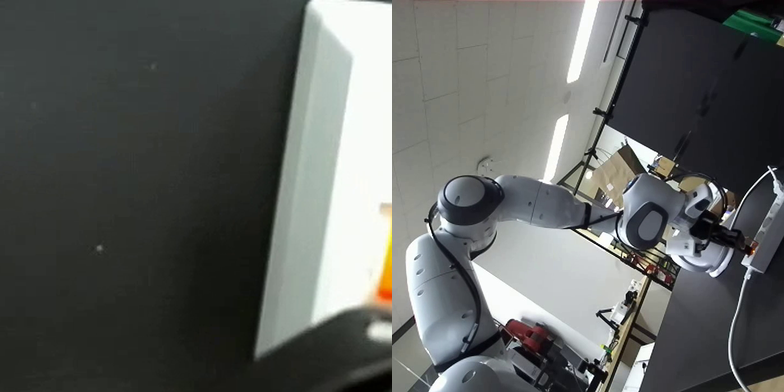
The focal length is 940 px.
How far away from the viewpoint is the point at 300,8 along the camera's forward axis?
0.184m

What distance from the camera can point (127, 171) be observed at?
0.195 meters

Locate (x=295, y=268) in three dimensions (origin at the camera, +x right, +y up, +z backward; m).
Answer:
(0.020, -0.014, -0.185)

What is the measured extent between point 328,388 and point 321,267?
6.3 centimetres

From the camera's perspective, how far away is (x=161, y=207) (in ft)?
0.652

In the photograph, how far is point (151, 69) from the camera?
0.186 meters

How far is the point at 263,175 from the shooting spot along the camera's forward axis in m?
0.198

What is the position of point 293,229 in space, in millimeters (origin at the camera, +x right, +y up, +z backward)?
(20, -7, -187)

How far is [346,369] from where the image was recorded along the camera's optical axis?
0.111 metres

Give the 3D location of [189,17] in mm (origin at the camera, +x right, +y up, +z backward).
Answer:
(-1, 35, -183)

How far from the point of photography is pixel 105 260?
0.664ft

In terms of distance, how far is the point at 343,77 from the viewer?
6.20 inches

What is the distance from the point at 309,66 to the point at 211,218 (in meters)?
0.042

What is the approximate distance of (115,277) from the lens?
205 mm
